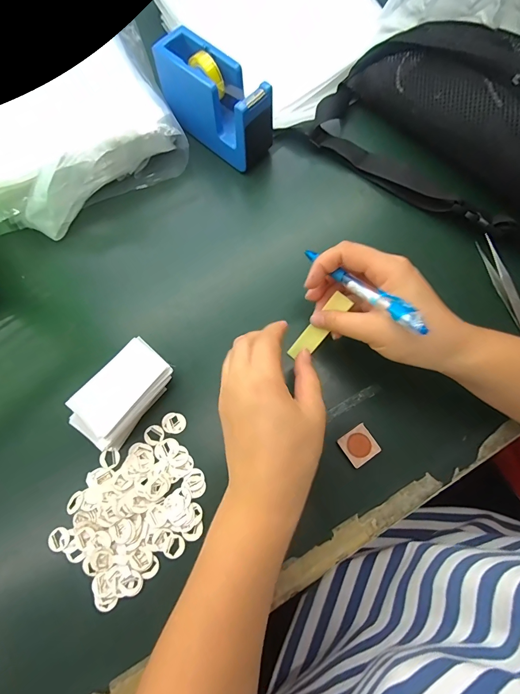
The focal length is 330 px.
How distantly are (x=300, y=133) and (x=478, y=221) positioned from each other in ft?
0.72

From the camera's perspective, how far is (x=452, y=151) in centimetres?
37.1

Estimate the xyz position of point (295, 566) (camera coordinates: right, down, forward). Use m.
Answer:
(0.030, 0.183, 0.273)

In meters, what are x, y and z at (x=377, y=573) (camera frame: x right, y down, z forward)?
(0.109, 0.211, 0.305)

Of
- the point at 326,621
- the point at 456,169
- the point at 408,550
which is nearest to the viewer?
the point at 408,550

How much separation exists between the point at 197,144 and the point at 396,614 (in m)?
0.52

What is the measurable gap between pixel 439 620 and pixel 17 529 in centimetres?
47.4

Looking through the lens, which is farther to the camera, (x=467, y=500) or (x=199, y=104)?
(x=467, y=500)

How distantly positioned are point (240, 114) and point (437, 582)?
440mm

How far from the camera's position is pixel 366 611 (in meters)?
0.30

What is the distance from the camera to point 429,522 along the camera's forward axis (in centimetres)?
37.0

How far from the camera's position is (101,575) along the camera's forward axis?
0.27 meters

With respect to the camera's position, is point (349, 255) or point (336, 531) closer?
point (349, 255)

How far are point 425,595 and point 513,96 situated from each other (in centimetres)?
45.4

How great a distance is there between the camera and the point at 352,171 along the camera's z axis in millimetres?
381

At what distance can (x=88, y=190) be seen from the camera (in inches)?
14.40

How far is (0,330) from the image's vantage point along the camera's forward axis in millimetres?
370

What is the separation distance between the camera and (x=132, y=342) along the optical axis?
28.8 cm

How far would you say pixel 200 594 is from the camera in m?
0.21

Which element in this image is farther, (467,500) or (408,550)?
(467,500)

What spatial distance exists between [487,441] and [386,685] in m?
0.20

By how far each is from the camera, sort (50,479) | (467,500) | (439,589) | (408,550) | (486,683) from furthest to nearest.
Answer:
1. (467,500)
2. (50,479)
3. (408,550)
4. (439,589)
5. (486,683)

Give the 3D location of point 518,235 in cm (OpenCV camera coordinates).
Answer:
(26.9, -11.6, 34.1)
